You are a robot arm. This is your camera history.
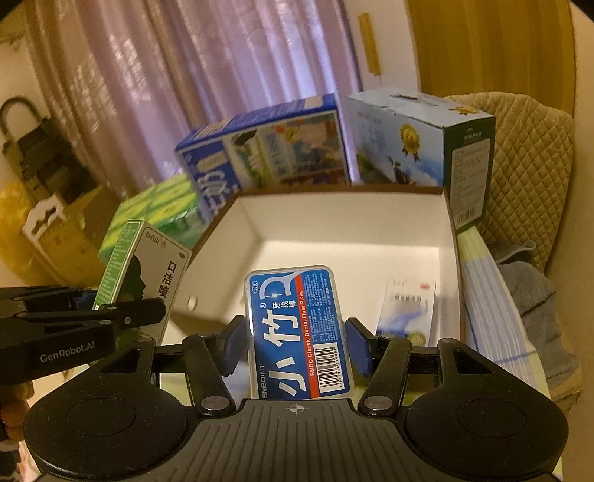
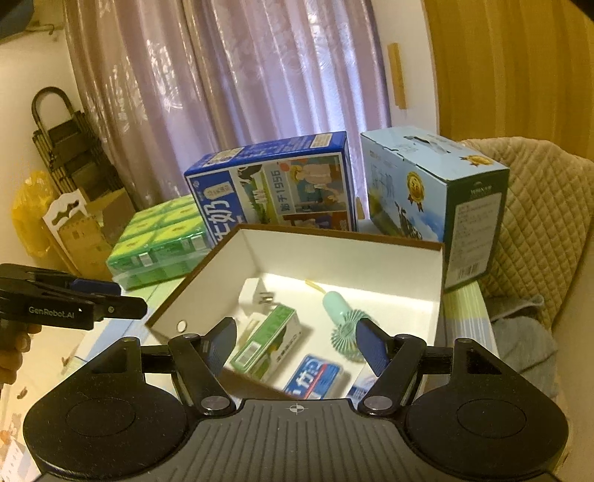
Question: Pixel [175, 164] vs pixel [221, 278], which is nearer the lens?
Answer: pixel [221, 278]

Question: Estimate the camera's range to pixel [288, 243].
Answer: about 457 millimeters

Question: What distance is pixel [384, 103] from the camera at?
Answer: about 1098 millimeters

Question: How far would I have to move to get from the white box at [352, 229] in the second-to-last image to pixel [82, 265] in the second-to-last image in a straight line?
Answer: about 1234 millimeters

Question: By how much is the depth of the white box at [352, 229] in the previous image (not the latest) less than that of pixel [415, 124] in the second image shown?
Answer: 194 millimeters

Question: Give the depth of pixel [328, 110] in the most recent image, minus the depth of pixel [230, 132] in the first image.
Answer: 776 millimeters

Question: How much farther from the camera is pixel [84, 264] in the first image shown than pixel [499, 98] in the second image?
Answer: 648 millimeters

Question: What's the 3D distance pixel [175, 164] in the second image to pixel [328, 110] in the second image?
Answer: about 967 millimeters

